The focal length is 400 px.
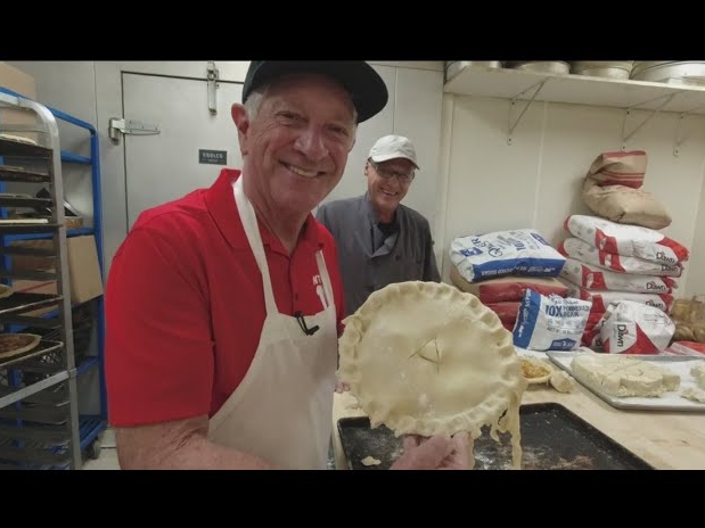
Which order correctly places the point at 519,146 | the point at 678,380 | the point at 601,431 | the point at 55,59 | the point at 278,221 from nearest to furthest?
the point at 55,59, the point at 278,221, the point at 601,431, the point at 678,380, the point at 519,146

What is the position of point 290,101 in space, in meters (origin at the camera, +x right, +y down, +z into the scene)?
(-0.13, -0.35, 0.87)

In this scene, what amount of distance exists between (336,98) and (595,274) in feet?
7.93

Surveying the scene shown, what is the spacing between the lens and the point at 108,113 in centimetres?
242

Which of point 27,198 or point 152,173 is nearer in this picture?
point 27,198

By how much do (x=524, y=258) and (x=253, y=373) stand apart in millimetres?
2102

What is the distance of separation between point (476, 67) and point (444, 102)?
55cm

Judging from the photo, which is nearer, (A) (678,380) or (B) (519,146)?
(A) (678,380)

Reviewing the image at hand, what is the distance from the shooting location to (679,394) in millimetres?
1665

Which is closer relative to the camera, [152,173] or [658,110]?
[152,173]

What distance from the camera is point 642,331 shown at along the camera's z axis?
91.6 inches

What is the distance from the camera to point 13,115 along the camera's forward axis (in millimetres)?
2065

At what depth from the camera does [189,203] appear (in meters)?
0.90

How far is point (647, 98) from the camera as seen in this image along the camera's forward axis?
2701mm

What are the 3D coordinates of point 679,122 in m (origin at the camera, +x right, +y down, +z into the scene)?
(2.50, -1.08, 3.05)

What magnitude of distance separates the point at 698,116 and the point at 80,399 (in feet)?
16.1

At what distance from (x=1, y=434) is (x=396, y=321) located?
7.81 feet

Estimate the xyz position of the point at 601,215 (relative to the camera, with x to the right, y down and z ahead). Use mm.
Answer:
(1727, -335, 2764)

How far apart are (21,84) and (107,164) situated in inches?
21.3

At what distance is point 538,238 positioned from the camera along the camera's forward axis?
2719 mm

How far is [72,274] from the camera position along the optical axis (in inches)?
89.4

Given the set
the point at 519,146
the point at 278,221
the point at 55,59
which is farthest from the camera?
the point at 519,146

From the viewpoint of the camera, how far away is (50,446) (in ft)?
7.72
